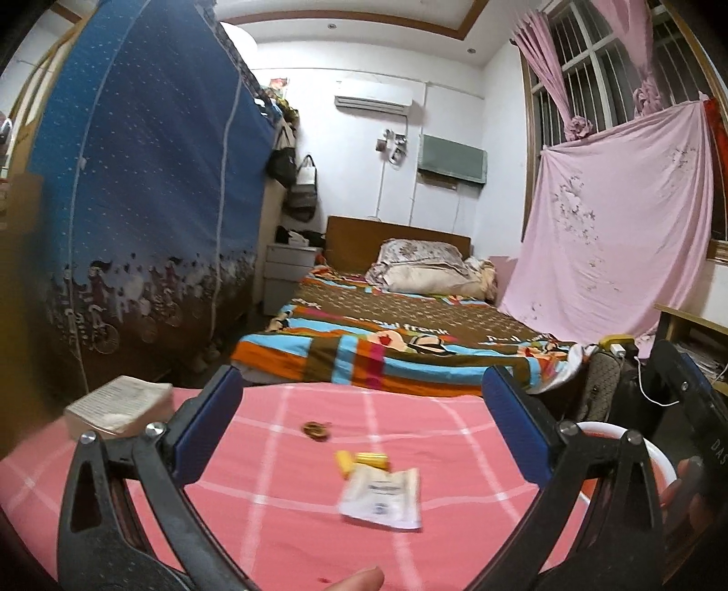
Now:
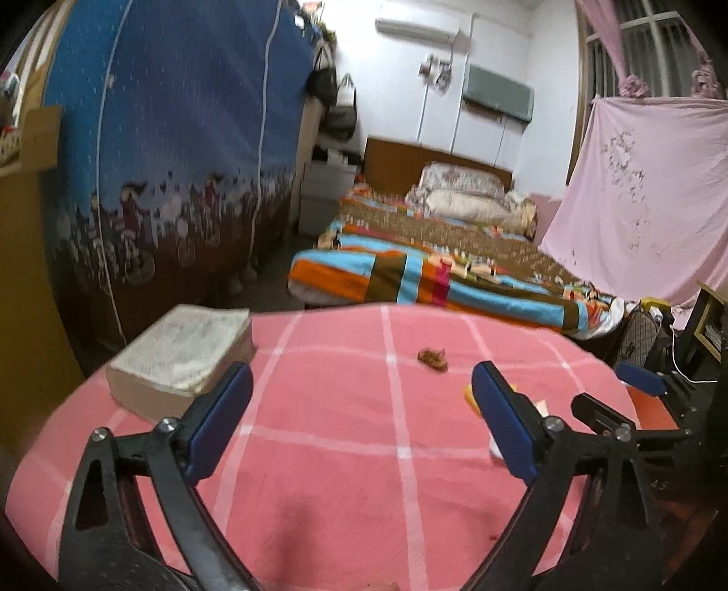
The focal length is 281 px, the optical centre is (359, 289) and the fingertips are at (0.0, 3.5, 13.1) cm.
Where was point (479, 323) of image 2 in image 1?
[379, 396]
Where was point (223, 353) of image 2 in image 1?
[143, 412]
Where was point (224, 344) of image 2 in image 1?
[147, 406]
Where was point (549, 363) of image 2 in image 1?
[446, 430]
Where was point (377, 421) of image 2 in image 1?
[245, 475]
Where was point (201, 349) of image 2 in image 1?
[129, 407]
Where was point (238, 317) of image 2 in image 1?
[163, 388]
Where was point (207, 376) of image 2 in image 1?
[128, 425]
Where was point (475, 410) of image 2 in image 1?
[341, 474]
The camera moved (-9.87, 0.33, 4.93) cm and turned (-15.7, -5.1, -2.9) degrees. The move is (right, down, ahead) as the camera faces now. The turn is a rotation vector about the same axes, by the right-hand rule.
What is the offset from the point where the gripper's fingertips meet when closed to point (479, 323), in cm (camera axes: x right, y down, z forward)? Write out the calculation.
In image 1: (379, 396)
Lens distortion: too large to triangulate
Depth by eye ≈ 32.8 cm
Right of the camera ≈ 15.2 cm
Down from the camera ≈ 4.2 cm
Offset = (right, down, depth) − fingertips = (15.2, 4.2, 32.8) − (0.0, 3.5, 13.1) = (15.2, 0.7, 19.7) cm
Between the fingers? no
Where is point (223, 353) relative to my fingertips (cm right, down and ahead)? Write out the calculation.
In image 1: (143, 412)
Lens distortion: too large to triangulate
Depth by eye ≈ 19.3 cm
Right of the camera ≈ -10.4 cm
Down from the camera ≈ 4.9 cm
Offset = (right, down, depth) − fingertips = (-10.4, 4.9, 19.3) − (0.0, 3.5, 13.1) = (-10.4, 1.4, 6.2) cm
Between the fingers? no
